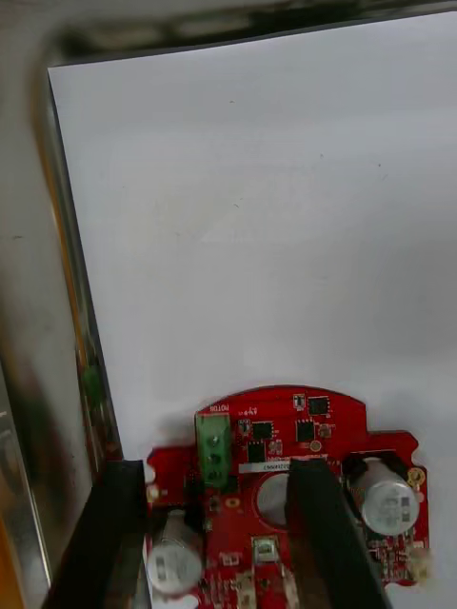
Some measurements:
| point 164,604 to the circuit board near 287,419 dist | 3.4 inches |
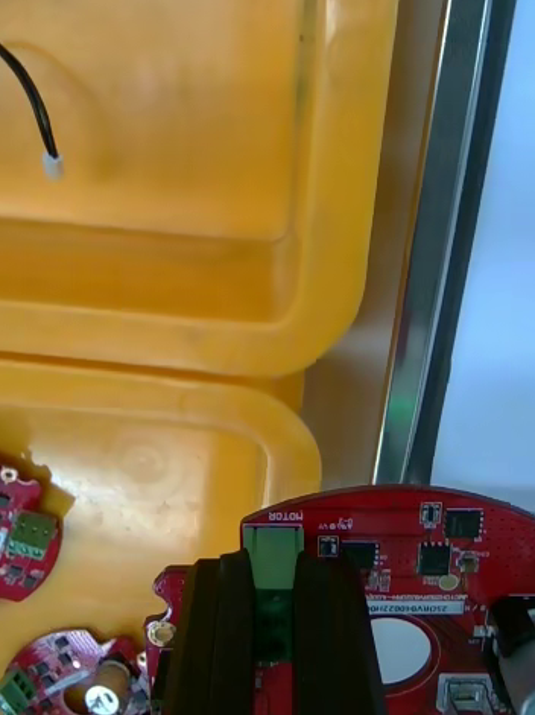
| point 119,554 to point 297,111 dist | 7.9 inches |
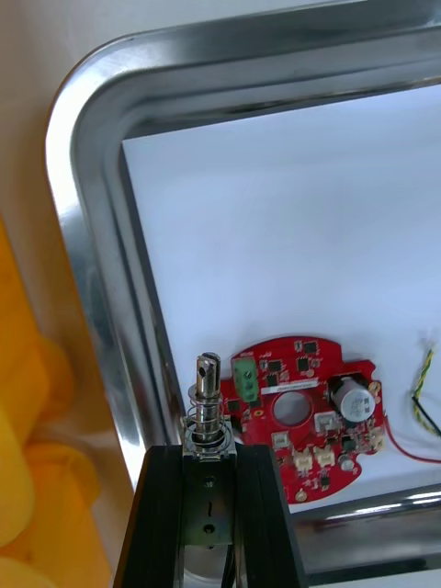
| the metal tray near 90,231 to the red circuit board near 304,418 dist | 5.3 inches |
